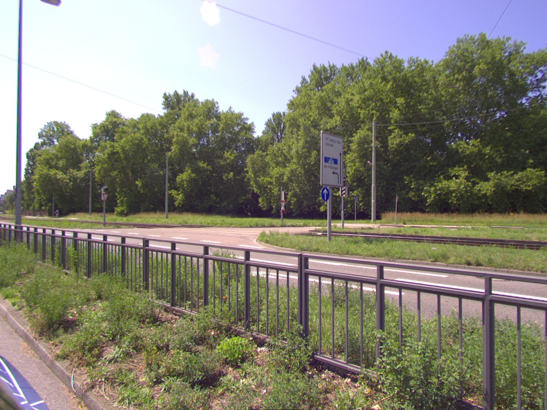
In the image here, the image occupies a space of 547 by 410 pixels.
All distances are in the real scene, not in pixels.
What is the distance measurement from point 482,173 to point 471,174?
1401 millimetres

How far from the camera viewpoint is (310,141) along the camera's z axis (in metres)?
48.3

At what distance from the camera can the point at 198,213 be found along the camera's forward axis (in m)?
64.7

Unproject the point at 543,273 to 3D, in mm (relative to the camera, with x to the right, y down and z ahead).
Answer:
(6596, 1629, 8221)

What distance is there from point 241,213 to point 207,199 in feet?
26.9

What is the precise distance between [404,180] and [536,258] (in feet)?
111

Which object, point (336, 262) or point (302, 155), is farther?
point (302, 155)

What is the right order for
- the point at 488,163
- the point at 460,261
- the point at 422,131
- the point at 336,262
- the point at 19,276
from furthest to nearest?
the point at 422,131, the point at 488,163, the point at 336,262, the point at 460,261, the point at 19,276

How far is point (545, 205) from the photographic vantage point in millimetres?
37726

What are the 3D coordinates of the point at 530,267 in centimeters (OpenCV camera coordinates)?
(651, 153, 853)

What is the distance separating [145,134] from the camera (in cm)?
6926

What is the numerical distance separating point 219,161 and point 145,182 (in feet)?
60.5

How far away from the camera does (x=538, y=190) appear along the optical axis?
36.0 m

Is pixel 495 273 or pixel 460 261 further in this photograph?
pixel 460 261

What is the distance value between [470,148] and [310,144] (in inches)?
787

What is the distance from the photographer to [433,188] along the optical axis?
122 feet

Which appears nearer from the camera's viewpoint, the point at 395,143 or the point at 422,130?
the point at 395,143

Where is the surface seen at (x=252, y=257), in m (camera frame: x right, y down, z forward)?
(-0.72, 1.78, 11.96)

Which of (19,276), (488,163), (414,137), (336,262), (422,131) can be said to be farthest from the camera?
(422,131)

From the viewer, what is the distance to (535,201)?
3751cm

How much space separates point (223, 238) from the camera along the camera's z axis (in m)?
19.8

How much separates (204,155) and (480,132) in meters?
45.5

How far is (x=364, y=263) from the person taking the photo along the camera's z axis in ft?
35.7
